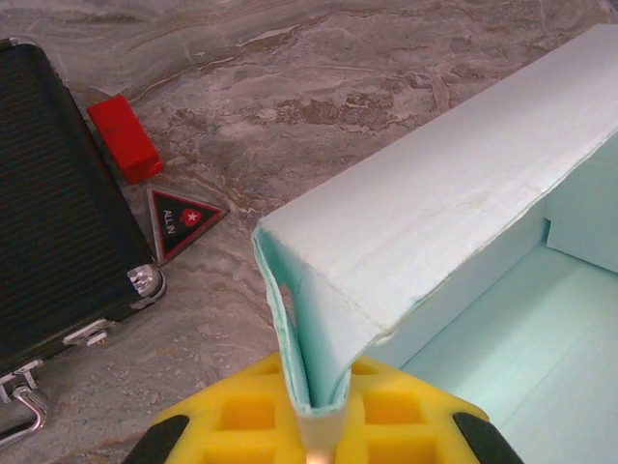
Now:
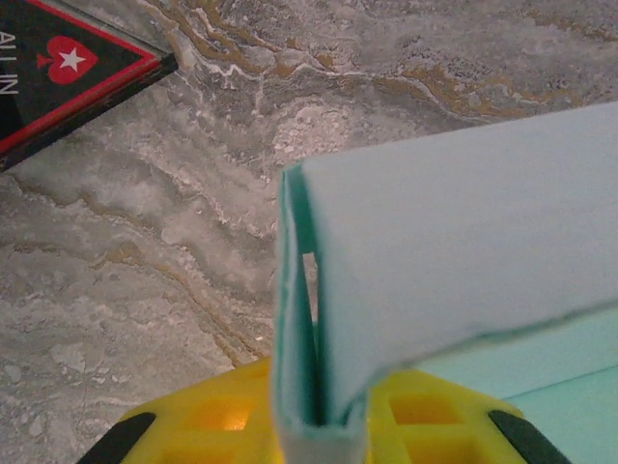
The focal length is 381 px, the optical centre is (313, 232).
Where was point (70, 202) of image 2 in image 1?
[196, 270]
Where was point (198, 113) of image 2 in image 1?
[239, 229]
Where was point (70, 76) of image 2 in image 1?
[192, 223]
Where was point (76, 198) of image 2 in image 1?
[198, 268]
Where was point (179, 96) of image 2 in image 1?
[231, 223]
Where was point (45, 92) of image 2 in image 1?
[184, 230]
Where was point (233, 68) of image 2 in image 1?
[250, 209]
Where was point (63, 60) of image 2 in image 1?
[189, 217]
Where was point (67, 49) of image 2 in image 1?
[190, 213]
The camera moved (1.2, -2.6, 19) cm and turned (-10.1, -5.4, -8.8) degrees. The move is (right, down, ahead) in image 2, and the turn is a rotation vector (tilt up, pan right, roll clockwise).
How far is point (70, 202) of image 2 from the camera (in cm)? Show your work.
Match in image 1: (196, 270)
Lens distortion: small
Corrected for the turn = (196, 270) rotated by (10.1, 5.4, 8.8) degrees = (235, 188)
Shift in x = 235 - 70 = 165 px
Pixels from centre = 235 - 313 = -78 px
Depth = (focal length * move right - pixels from centre * move ahead) / shift = (381 * 1.2 - (-78) * 19) / 165 = (457.2 - (-1482)) / 165 = 1939.2 / 165 = 11.8 cm
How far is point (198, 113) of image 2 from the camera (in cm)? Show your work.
Match in image 1: (239, 229)
Lens distortion: small
Corrected for the turn = (239, 229) rotated by (10.1, 5.4, 8.8) degrees = (281, 153)
Shift in x = 281 - 198 = 83 px
Pixels from centre = 281 - 313 = -32 px
Depth = (focal length * move right - pixels from centre * move ahead) / shift = (381 * 1.2 - (-32) * 19) / 83 = (457.2 - (-608)) / 83 = 1065.2 / 83 = 12.8 cm
